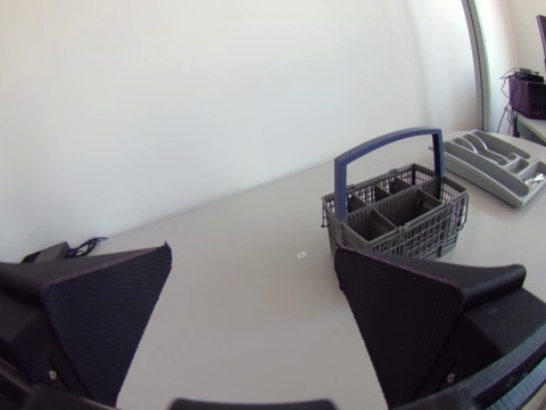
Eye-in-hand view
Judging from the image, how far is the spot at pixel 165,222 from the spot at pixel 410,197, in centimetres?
66.7 centimetres
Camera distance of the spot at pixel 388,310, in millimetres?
68 millimetres
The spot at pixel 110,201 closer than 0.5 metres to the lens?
No
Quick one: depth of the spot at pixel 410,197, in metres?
0.396 metres
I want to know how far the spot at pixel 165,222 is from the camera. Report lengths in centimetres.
74.6 centimetres
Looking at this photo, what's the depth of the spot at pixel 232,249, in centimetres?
56.3 centimetres
